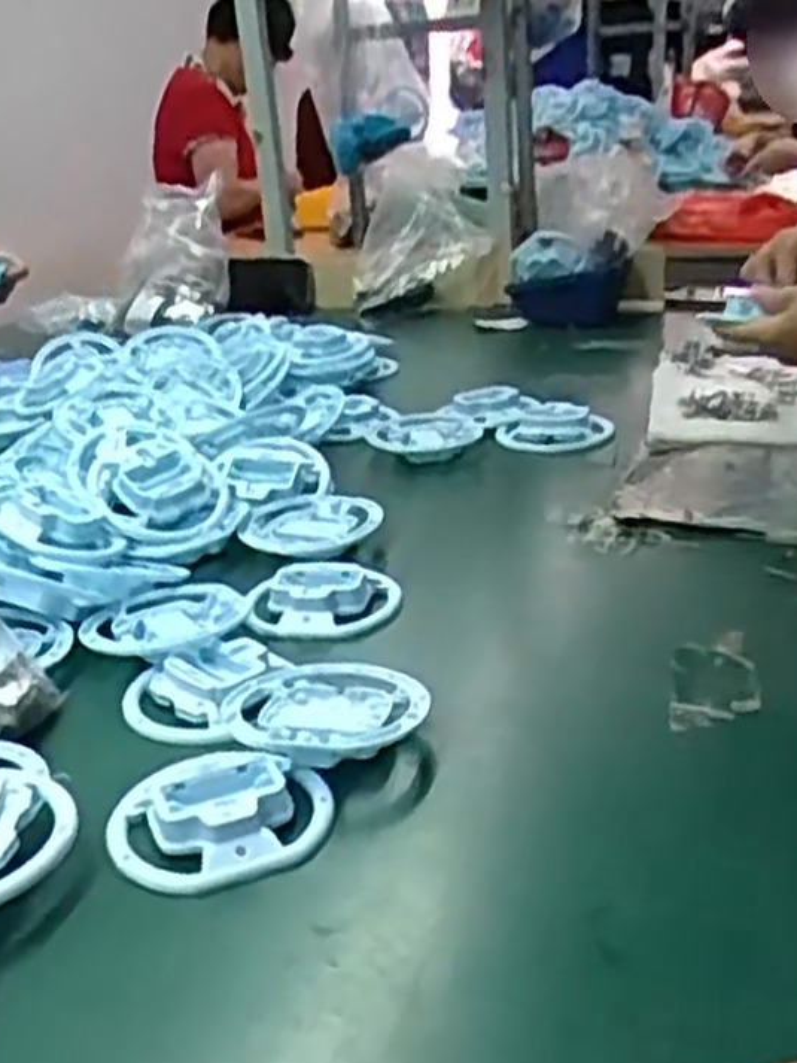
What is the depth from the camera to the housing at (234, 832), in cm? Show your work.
Opposite edges: (107, 852), (329, 788)
Physical size across the view: about 10.5 cm
Size in the image = sqrt((329 - 107)^2 + (852 - 788)^2) = 231 px
Focal length: about 1140 px
Depth = focal length * physical size / size in the image = 1140 * 10.5 / 231 = 51.8 cm
